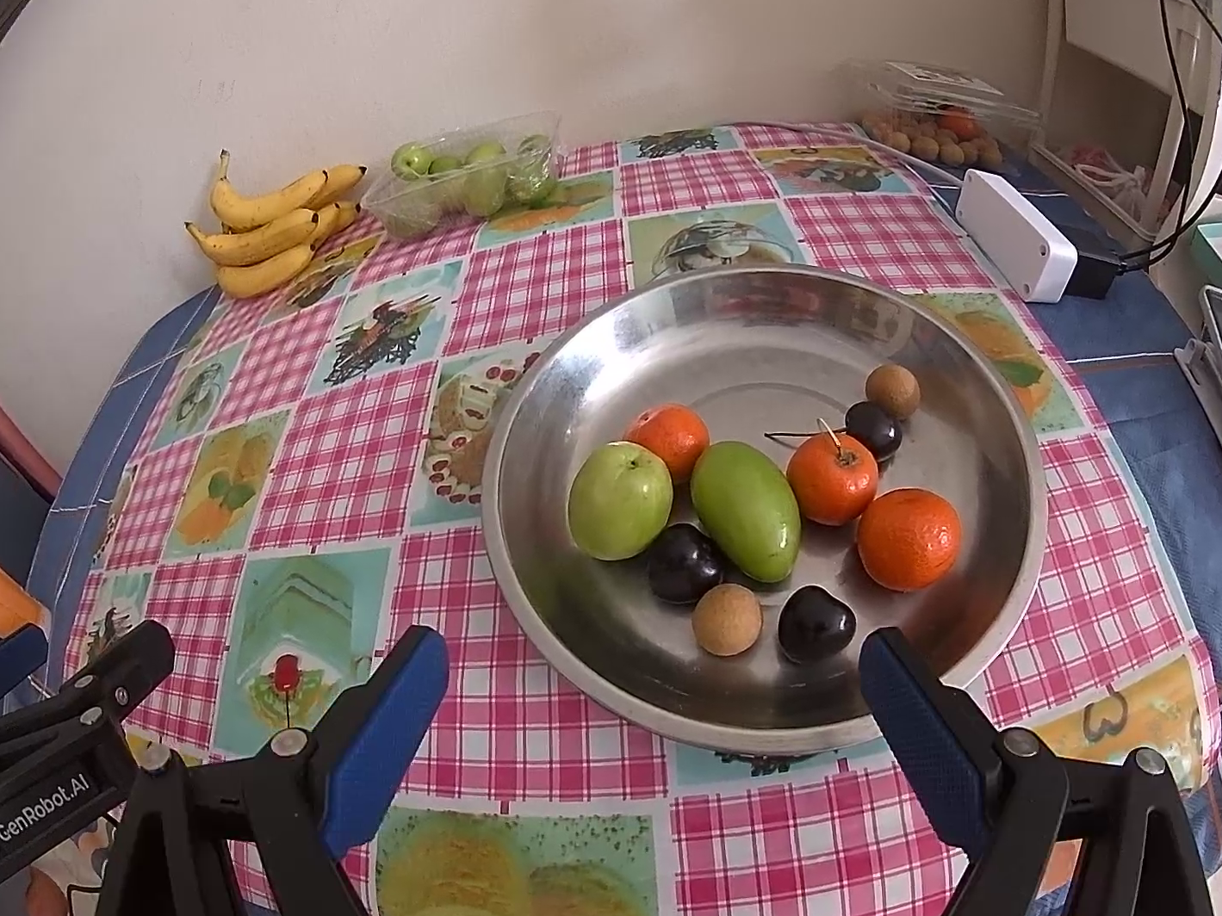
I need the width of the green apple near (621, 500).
36 millimetres

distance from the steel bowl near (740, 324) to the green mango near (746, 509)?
127 millimetres

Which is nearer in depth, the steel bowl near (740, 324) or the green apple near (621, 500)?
the green apple

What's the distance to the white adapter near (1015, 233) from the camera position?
255 millimetres

